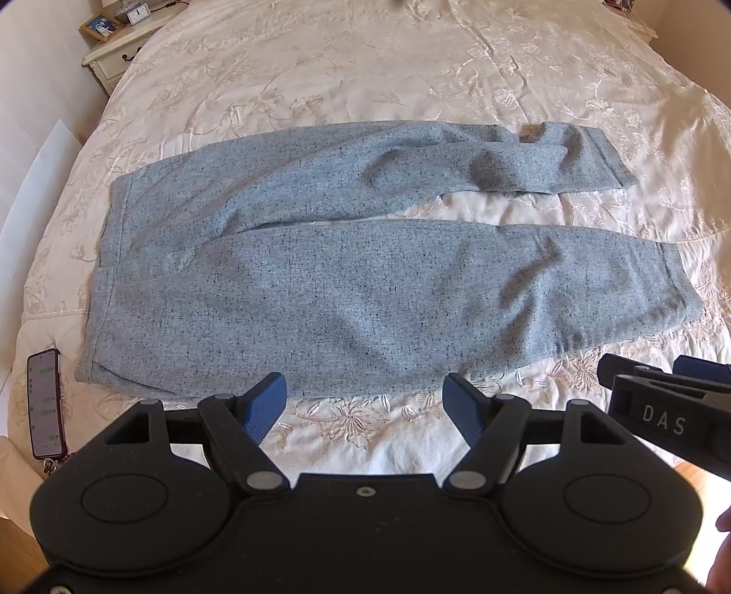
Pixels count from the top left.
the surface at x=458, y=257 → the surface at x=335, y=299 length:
14.1 centimetres
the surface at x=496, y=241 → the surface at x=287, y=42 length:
58.8 centimetres
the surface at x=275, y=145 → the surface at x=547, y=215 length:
37.6 centimetres
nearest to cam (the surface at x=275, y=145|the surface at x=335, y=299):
the surface at x=335, y=299
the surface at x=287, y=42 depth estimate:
55.3 centimetres
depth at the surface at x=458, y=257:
36.5 centimetres
